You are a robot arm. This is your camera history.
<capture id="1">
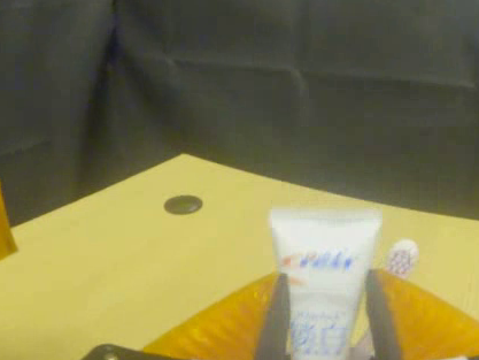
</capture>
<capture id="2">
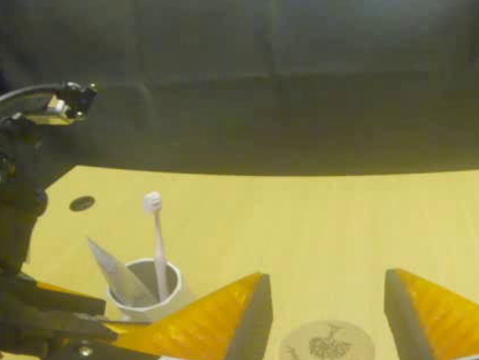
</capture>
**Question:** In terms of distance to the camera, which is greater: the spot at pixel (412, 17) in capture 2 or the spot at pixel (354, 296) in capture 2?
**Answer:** The spot at pixel (412, 17) in capture 2 is more distant.

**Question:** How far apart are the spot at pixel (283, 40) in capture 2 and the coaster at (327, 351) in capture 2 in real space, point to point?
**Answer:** My estimate is 21.5 inches.

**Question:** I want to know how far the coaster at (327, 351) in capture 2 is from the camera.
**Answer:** Approximately 12.0 inches.

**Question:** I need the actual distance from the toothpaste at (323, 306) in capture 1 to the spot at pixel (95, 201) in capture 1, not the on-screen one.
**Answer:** Straight line: 16.7 inches.

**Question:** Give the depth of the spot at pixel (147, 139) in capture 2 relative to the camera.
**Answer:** Close to 32.7 inches.

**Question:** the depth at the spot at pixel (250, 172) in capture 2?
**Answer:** Maybe 30.4 inches.

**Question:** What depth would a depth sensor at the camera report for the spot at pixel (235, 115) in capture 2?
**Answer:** Somewhere near 28.1 inches.

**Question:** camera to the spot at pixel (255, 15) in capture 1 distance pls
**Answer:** About 23.3 inches from the camera.

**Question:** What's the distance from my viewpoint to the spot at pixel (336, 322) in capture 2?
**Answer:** Estimated at 13.1 inches.

